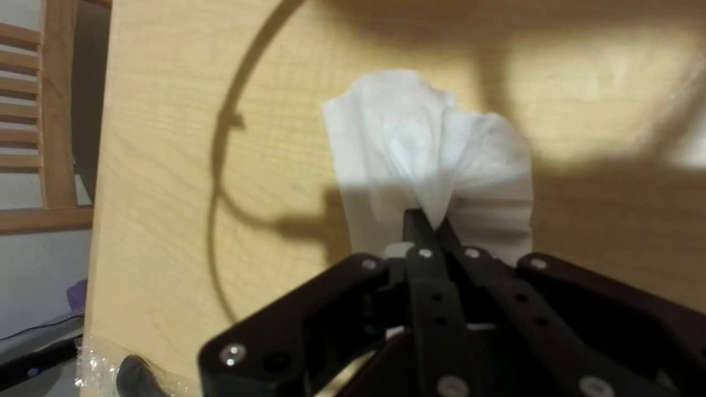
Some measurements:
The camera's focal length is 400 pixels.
depth from camera for the wooden table @ (159,165)
Options: 266 mm | 435 mm
Answer: 266 mm
Between the white cloth @ (405,124) and the surface at (314,107), what's closest to the camera?
Options: the surface at (314,107) | the white cloth @ (405,124)
Answer: the white cloth @ (405,124)
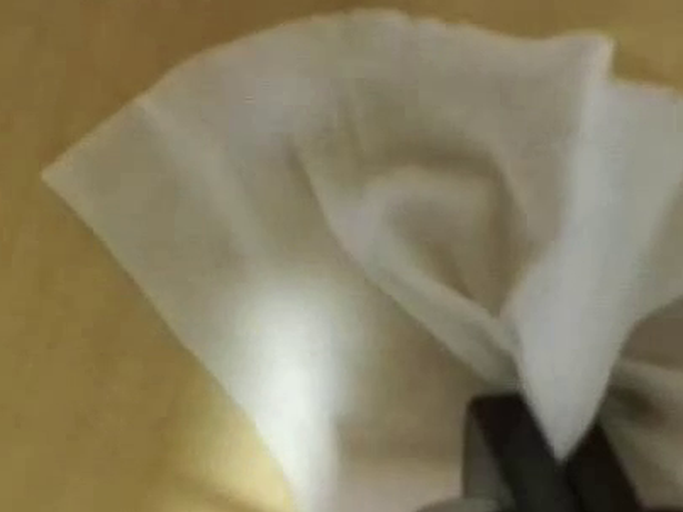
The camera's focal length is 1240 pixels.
depth from camera for the surface at (616,131)
Options: 226 mm | 90 mm | 143 mm | 357 mm
Answer: 143 mm
Between the white cloth @ (471,246) and the surface at (4,472), what's closest to the camera?
Options: the white cloth @ (471,246) | the surface at (4,472)
Answer: the white cloth @ (471,246)
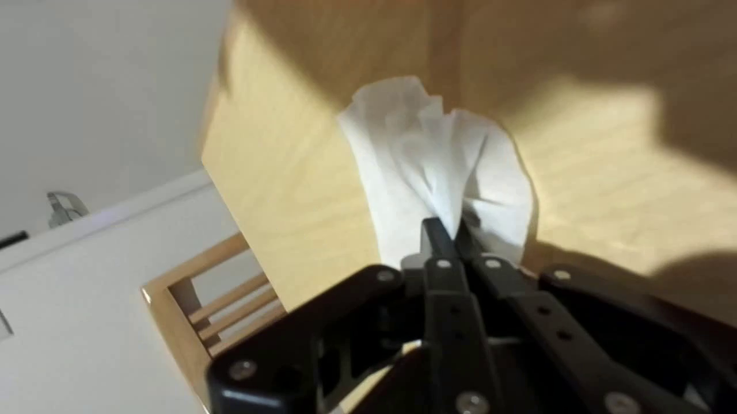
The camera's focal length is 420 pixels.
depth from camera for the surface at (334,33)
Options: 273 mm | 422 mm | 653 mm | 177 mm
Answer: 177 mm
Between the white cloth @ (432,164) and the surface at (68,301), what's closest to the camera?
Options: the surface at (68,301) | the white cloth @ (432,164)
Answer: the white cloth @ (432,164)
